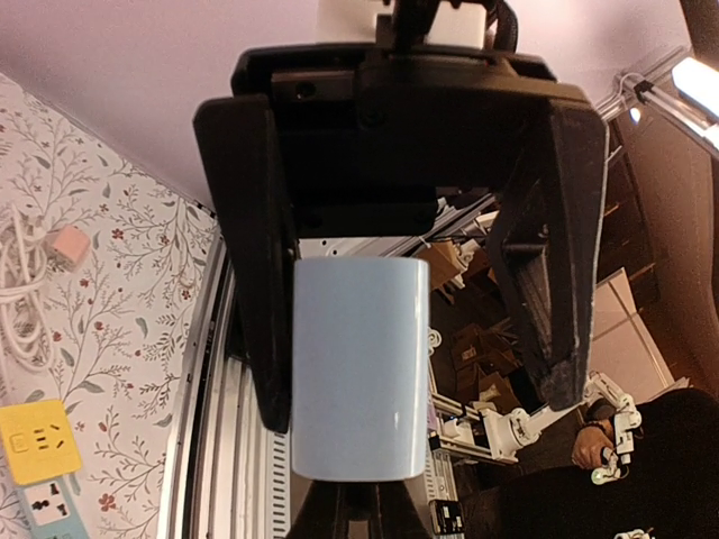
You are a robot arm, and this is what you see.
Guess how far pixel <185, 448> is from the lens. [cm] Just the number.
37.5
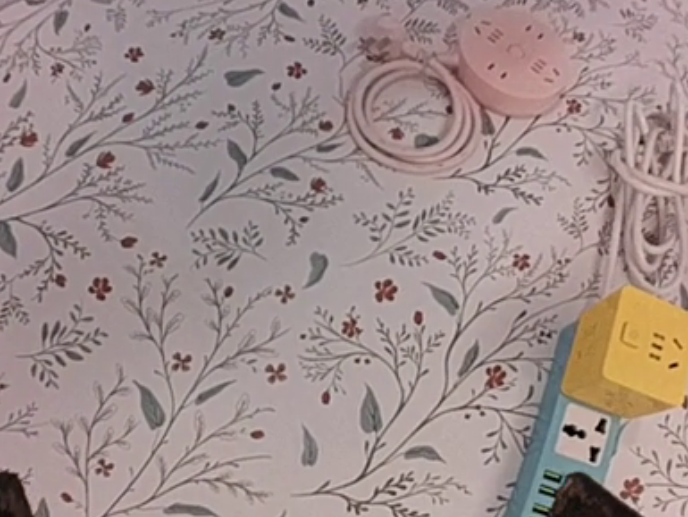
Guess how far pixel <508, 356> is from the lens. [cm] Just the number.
40.8
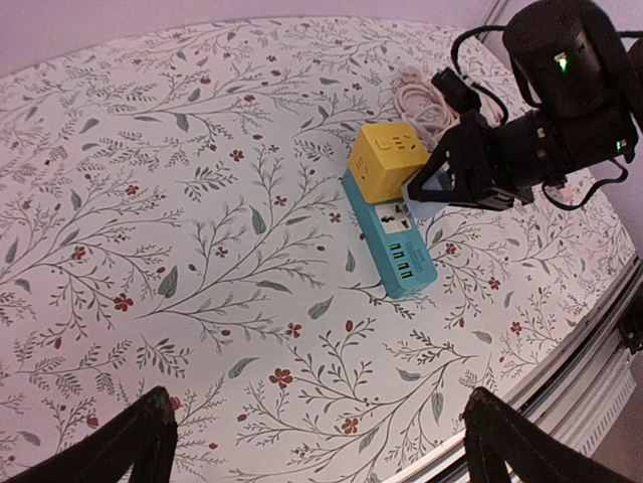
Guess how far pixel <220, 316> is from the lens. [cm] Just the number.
30.0
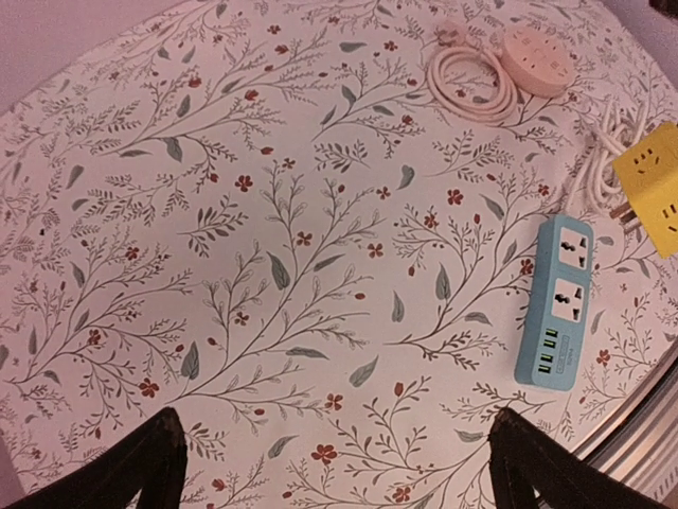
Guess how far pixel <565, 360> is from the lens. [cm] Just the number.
25.7
